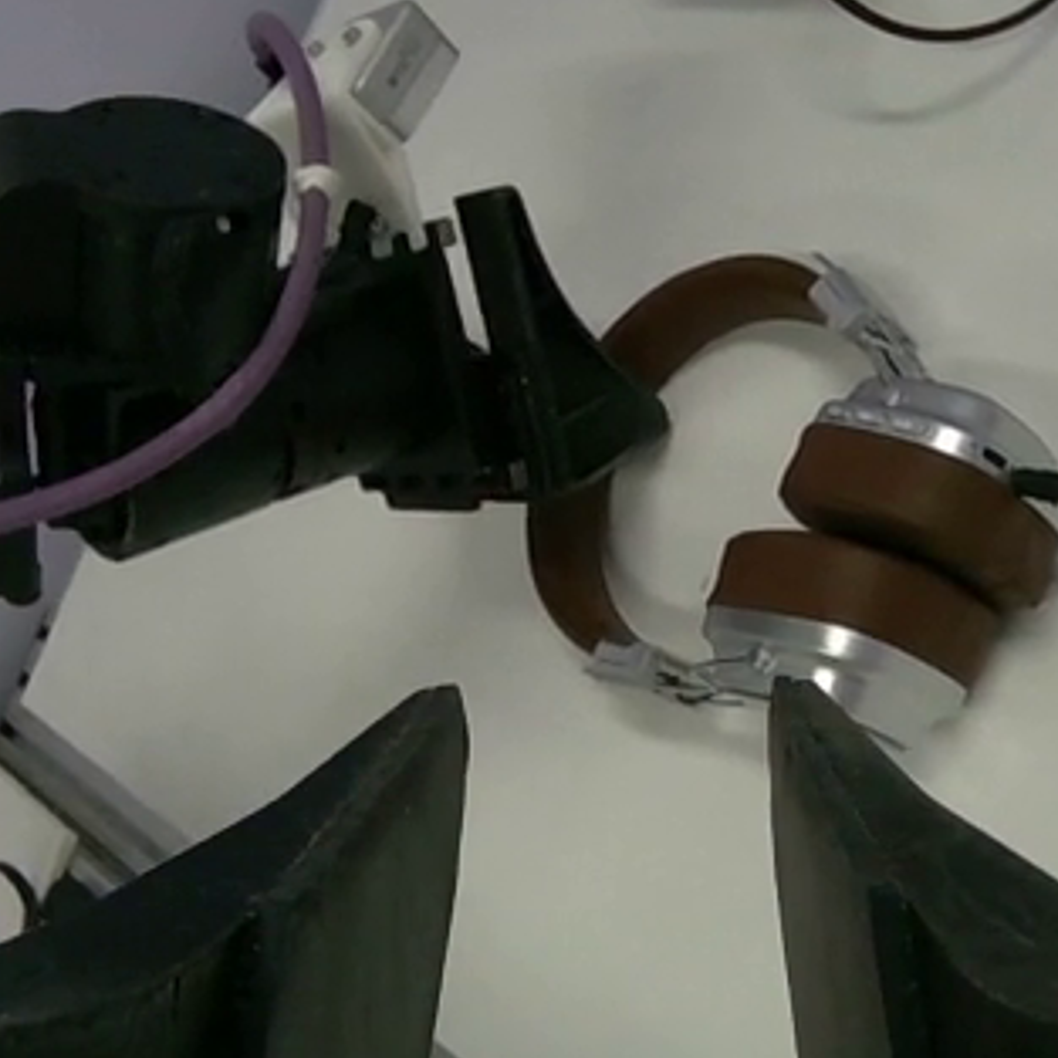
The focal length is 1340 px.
Question: Stitching this image onto the left end of a panorama, would the brown headband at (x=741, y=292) sit nearer the stitch line than the far edge?
Answer: yes

Question: Which direction, left or right, would you tug the brown headband to get it farther from the middle of the image?
Answer: right

